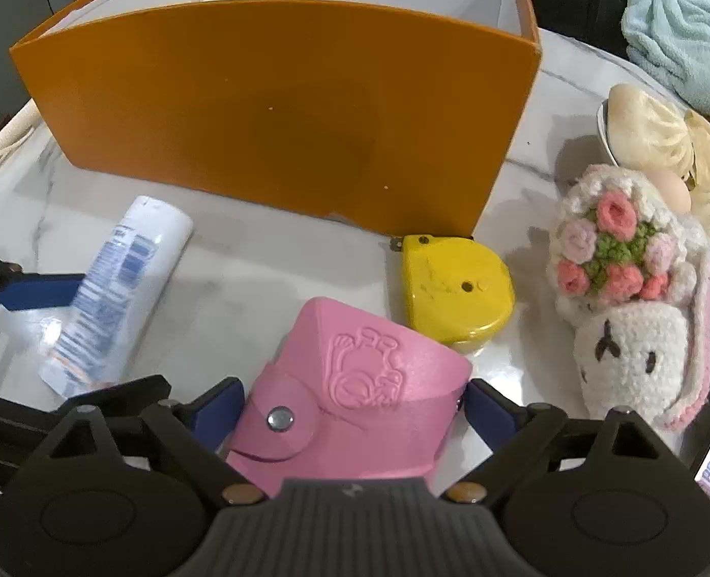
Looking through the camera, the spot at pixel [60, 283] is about 15 centimeters away.
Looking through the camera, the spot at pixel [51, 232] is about 20 centimeters away.
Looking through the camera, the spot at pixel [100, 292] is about 15 centimeters away.
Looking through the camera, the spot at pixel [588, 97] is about 28 centimeters away.
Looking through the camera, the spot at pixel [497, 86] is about 10 centimeters away.
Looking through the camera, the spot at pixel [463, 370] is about 13 centimeters away.
